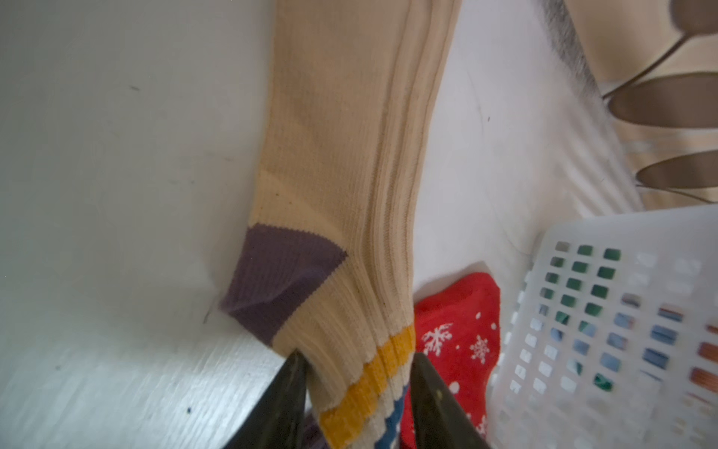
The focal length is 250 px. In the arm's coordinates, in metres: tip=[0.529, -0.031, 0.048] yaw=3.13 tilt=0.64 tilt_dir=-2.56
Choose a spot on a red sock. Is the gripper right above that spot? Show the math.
Red sock: pixel (457, 315)
Going straight down, the gripper lands at: (357, 364)
Error right in the image: about 0.078 m
Error up in the image: about -0.009 m, after correcting for the viewing angle (in raw pixels, the point is above the landing spot)
Image right, in the arm's axes = (cos(yaw), sin(yaw)) = (cos(3.13), sin(3.13)) = (-1.000, 0.012)
Image up, in the arm's axes = (-sin(yaw), cos(yaw)) = (-0.012, -1.000)
Move = error right * image right + error up * image up = 0.078 * (-1.000, 0.012) + (-0.009) * (-0.012, -1.000) = (-0.078, 0.010) m
Target = tip + move = (0.529, -0.031) + (-0.078, 0.010) = (0.451, -0.021) m
Distance to move = sqrt((-0.078)^2 + 0.010^2) = 0.079 m
Lined up (within 0.02 m)? 0.079 >= 0.02, so no
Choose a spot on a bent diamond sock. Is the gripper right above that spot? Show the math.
Bent diamond sock: pixel (303, 265)
Going straight down, the gripper lands at: (357, 364)
Error right in the image: about -0.015 m
Error up in the image: about 0.034 m
Image right, in the arm's axes = (cos(yaw), sin(yaw)) = (cos(3.13), sin(3.13)) = (-1.000, 0.012)
Image up, in the arm's axes = (-sin(yaw), cos(yaw)) = (-0.012, -1.000)
Move = error right * image right + error up * image up = -0.015 * (-1.000, 0.012) + 0.034 * (-0.012, -1.000) = (0.015, -0.034) m
Target = tip + move = (0.529, -0.031) + (0.015, -0.034) = (0.544, -0.065) m
Distance to move = sqrt(0.015^2 + (-0.034)^2) = 0.037 m
Lined up (within 0.02 m)? 0.037 >= 0.02, so no
